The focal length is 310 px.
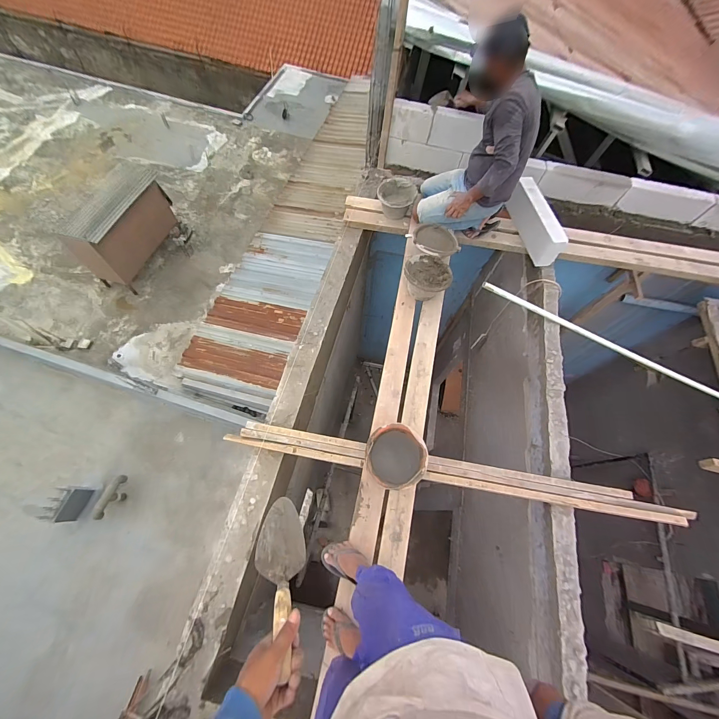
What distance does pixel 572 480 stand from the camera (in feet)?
4.828

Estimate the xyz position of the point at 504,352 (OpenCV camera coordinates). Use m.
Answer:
(1.042, -0.050, 2.270)

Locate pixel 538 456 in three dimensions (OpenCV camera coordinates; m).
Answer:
(0.923, 0.500, 1.626)

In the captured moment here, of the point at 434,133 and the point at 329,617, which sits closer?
the point at 329,617

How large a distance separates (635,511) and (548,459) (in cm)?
38.0

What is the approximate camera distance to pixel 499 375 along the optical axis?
2.291m

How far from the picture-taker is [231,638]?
4.578 feet

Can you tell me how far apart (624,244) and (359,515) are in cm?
228.4

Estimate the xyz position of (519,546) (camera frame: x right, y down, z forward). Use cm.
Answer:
(82.2, 96.4, 161.9)

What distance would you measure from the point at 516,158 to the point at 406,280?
0.725 meters

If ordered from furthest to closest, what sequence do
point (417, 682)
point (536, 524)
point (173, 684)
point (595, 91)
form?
point (595, 91), point (536, 524), point (173, 684), point (417, 682)

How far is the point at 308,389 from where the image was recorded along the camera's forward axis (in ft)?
5.321

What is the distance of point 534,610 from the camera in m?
1.417

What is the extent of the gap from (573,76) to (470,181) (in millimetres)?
863

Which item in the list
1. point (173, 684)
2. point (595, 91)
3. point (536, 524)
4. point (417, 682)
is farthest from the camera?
point (595, 91)

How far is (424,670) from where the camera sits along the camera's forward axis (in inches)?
18.79

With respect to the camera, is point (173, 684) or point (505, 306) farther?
point (505, 306)

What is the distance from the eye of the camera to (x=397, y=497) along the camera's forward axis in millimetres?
1337

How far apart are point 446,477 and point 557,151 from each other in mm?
2320

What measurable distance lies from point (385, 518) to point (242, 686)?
94.9cm

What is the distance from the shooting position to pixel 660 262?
197.5 centimetres

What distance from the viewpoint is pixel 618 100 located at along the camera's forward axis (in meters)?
1.813

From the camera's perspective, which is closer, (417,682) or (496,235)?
(417,682)
